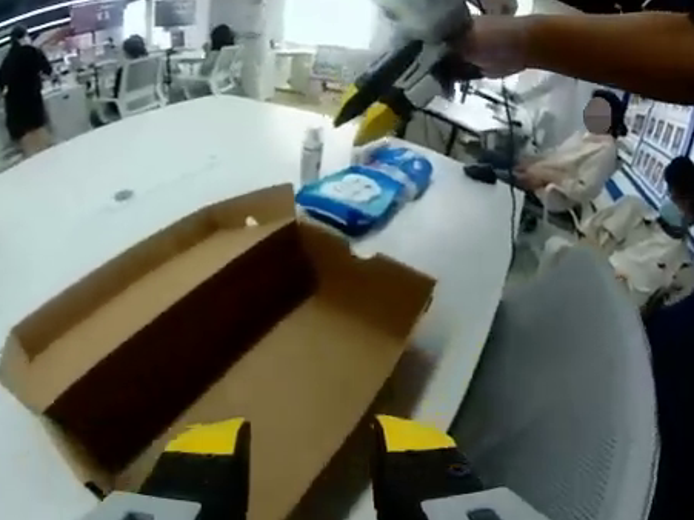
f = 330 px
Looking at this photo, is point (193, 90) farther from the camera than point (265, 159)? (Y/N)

Y

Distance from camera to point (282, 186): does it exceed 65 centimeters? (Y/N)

N

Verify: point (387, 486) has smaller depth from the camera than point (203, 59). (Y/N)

Y

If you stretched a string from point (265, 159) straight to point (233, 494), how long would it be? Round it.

approximately 66 centimeters

